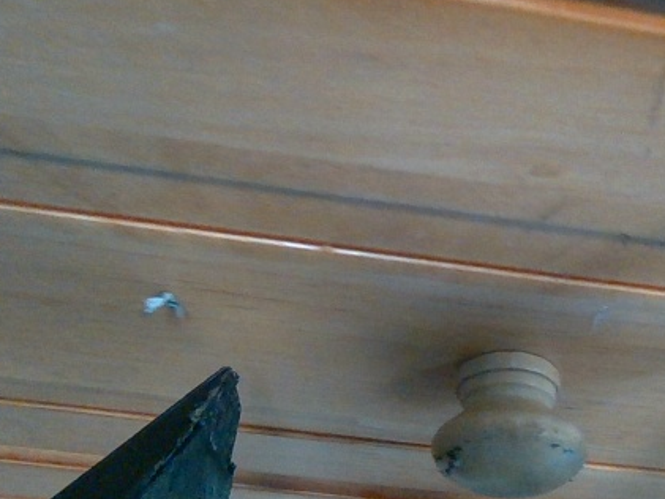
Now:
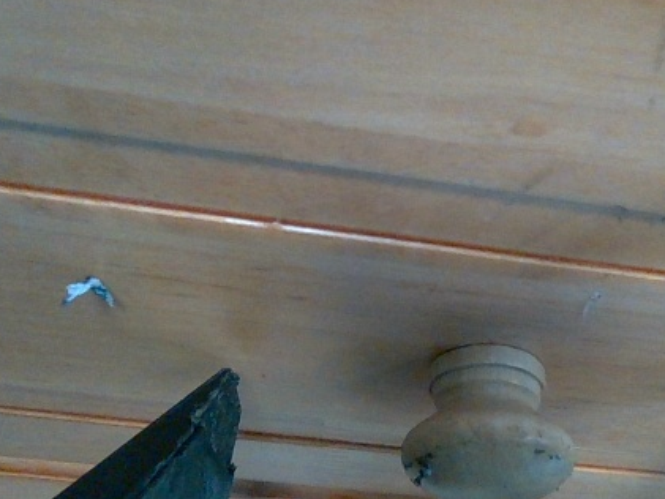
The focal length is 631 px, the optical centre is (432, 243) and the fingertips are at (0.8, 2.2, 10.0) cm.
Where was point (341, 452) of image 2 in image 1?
[374, 449]
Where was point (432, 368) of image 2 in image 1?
[459, 372]
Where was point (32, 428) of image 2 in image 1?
[96, 426]
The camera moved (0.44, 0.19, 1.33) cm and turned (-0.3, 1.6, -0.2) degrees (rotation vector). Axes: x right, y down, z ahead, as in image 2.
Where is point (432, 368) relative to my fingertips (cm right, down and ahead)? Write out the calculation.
In image 1: (459, 372)
Lens distortion: small
With the camera's turn undone = (459, 372) rotated by (0.3, -1.6, 0.2) degrees = (441, 369)
Disparity in x = 441 - 432 = 9 px, too small to triangulate
Depth by eye ≈ 9.8 cm
Right of the camera = (x - centre x) · depth / focal length = (432 - 432) · 9.8 / 631 = 0.0 cm
Down from the camera = (y - centre y) · depth / focal length = (368 - 243) · 9.8 / 631 = 1.9 cm
Offset = (right, down, depth) - fingertips = (0.0, 1.9, 9.8) - (0.8, 2.2, 10.0) = (-0.8, -0.3, -0.2) cm
Would closing now pinch that exact spot? yes
